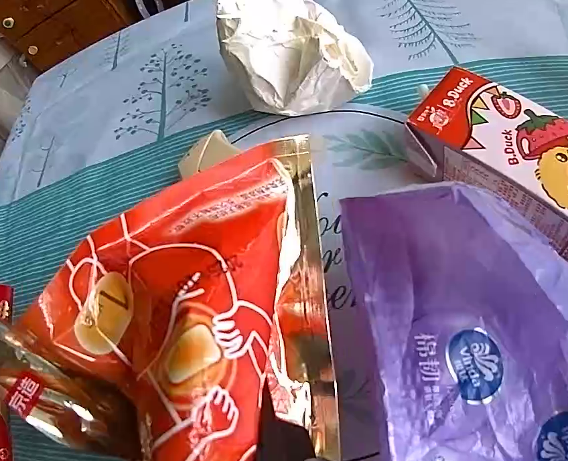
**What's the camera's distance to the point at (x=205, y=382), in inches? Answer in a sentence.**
The estimated depth of the point at (x=205, y=382) from the camera is 3.1 inches.

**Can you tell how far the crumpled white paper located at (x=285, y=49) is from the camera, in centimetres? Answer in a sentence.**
The camera sees the crumpled white paper located at (x=285, y=49) at a depth of 20.9 centimetres.

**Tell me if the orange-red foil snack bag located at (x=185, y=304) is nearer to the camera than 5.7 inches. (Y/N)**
Y

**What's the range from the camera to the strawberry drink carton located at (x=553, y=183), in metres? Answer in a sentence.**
The distance from the camera to the strawberry drink carton located at (x=553, y=183) is 0.140 metres.

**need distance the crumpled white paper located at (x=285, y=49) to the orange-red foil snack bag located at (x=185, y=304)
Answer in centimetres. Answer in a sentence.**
Going straight from the crumpled white paper located at (x=285, y=49) to the orange-red foil snack bag located at (x=185, y=304) covers 17.0 centimetres.

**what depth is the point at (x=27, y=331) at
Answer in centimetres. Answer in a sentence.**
The camera is separated from the point at (x=27, y=331) by 9.9 centimetres.

